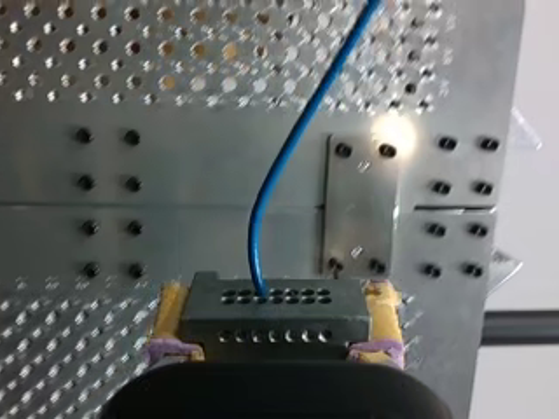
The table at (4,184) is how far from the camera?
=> 34.5 cm.
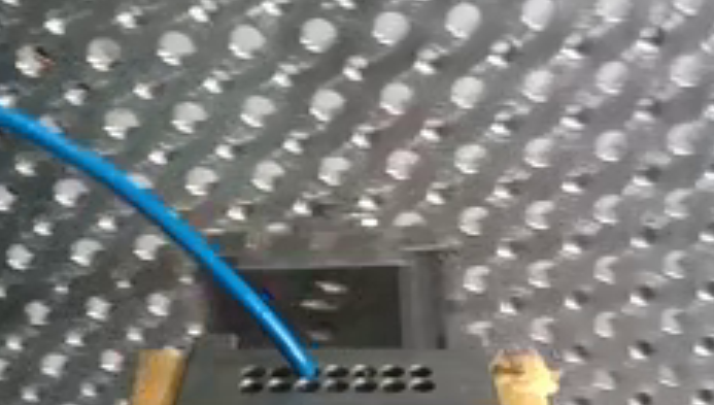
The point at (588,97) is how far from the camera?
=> 27.0 cm.
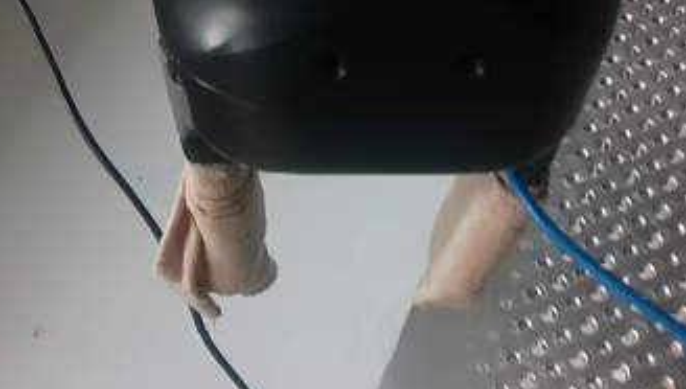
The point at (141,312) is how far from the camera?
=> 126.3 cm.
